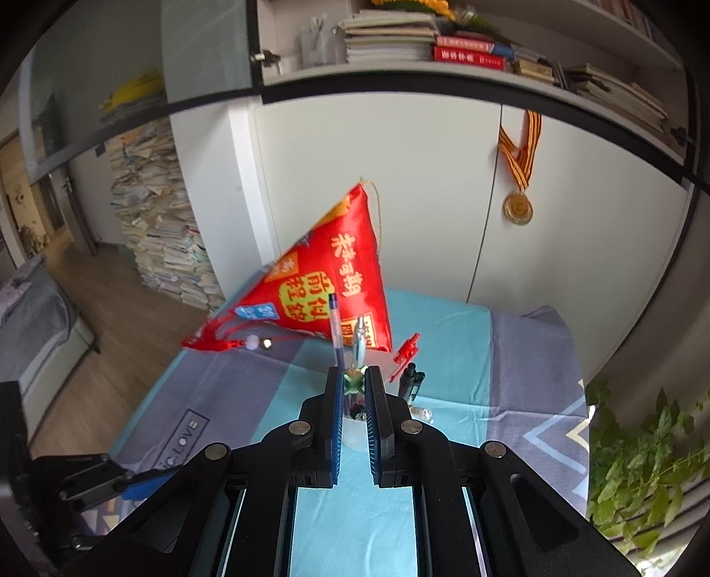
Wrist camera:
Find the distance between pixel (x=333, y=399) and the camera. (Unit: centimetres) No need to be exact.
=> About 9 cm.
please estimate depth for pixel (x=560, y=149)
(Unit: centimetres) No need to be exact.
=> About 33 cm.
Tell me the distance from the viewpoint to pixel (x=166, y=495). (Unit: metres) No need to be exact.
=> About 0.05 m.
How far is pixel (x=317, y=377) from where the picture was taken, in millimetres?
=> About 324 mm.
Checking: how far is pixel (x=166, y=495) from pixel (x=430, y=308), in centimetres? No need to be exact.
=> About 40 cm.
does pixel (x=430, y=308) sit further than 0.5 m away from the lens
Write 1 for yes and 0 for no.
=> 0
